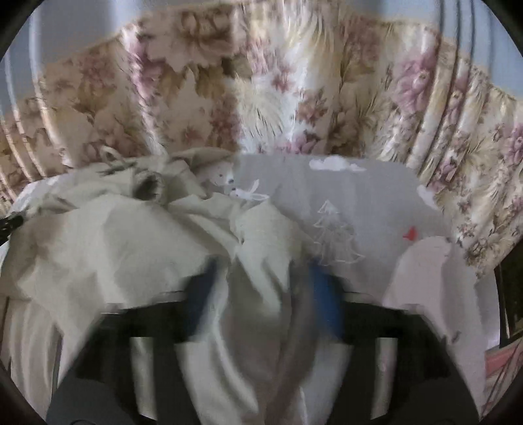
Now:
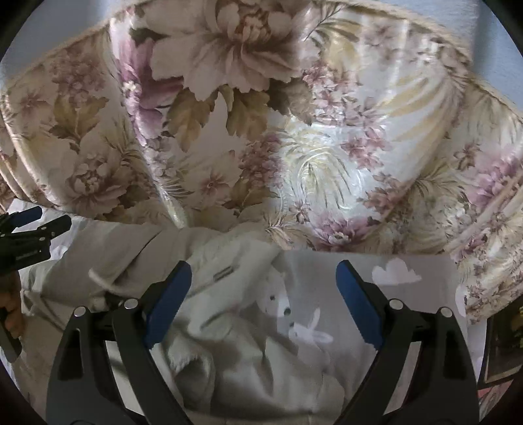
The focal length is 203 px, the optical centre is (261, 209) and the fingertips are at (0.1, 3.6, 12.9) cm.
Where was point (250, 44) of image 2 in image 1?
[205, 37]
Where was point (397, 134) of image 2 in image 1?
[296, 58]
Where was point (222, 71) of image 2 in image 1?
[189, 53]
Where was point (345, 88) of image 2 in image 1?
[263, 48]
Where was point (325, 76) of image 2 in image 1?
[251, 45]
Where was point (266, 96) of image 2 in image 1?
[221, 69]
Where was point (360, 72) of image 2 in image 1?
[268, 35]
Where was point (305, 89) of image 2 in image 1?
[243, 59]
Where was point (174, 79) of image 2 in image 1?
[160, 59]
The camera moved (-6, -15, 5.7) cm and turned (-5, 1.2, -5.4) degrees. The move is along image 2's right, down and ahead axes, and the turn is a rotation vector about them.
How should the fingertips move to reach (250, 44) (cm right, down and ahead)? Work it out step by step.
Match in image 1: (205, 37)
Lens distortion: too large to triangulate
Estimated depth ≈ 15.3 cm
Right of the camera ≈ -1.1 cm
Down from the camera ≈ -16.7 cm
From the fingertips = (right, down, depth) − fingertips = (-1.1, -16.7, 15.3) − (0.1, 3.6, 12.9) = (-1.2, -20.3, 2.4) cm
Would the fingertips close on that exact spot? no
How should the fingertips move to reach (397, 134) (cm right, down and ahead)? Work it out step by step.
Match in image 1: (296, 58)
Lens distortion: too large to triangulate
Estimated depth ≈ 14.5 cm
Right of the camera ≈ 12.5 cm
Down from the camera ≈ -6.9 cm
From the fingertips = (right, down, depth) − fingertips = (12.5, -6.9, 14.5) − (0.1, 3.6, 12.9) = (12.4, -10.5, 1.6) cm
Would the fingertips close on that exact spot? no
